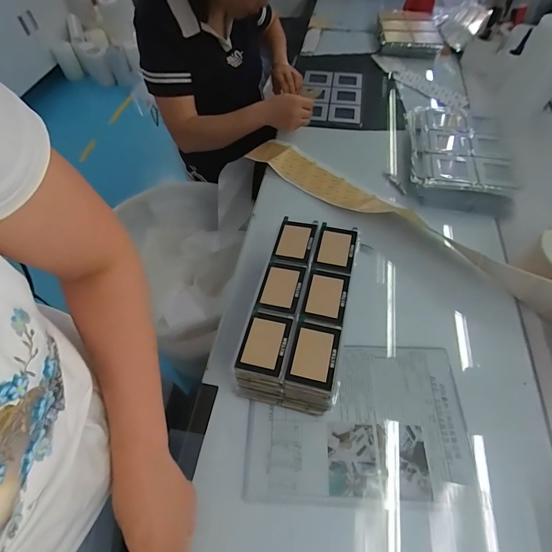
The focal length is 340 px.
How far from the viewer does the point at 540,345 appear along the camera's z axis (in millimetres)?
599

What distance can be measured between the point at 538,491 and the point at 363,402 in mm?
357

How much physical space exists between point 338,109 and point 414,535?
94.5 cm

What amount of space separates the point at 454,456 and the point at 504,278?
0.296 meters

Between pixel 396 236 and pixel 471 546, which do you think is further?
pixel 396 236

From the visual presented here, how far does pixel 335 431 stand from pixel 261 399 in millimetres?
114

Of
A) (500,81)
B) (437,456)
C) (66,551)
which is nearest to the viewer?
(66,551)

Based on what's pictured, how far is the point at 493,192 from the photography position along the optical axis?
0.667m

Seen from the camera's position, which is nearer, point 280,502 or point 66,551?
point 66,551

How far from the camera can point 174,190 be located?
3.691 feet

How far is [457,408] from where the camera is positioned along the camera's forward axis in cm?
50.5

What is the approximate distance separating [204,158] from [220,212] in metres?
0.171

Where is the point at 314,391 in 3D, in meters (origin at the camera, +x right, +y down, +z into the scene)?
(0.049, 0.149, 0.442)

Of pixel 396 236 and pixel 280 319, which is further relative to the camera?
pixel 396 236

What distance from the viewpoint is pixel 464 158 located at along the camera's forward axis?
28.56 inches

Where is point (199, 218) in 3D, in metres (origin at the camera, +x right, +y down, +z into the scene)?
(-0.258, -0.196, 1.163)

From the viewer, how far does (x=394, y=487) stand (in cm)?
44.9

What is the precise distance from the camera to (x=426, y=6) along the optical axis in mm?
1171

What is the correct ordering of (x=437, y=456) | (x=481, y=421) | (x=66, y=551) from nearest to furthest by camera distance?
(x=66, y=551) < (x=437, y=456) < (x=481, y=421)

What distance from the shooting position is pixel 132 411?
34.4 cm

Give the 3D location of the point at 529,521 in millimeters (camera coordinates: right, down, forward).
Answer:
(416, 402, 562)

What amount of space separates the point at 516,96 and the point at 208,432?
1.018 m

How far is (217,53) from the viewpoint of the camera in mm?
931
